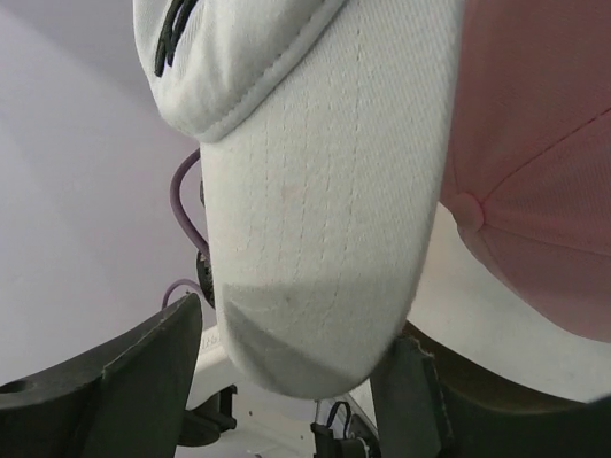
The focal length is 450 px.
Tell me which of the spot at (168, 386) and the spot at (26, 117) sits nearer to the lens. spot at (168, 386)
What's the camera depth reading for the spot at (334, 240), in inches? 3.9
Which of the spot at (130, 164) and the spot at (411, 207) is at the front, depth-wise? spot at (411, 207)
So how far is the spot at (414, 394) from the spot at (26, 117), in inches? 39.2
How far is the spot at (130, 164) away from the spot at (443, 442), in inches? 37.2
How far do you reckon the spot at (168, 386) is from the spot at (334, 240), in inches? 2.1
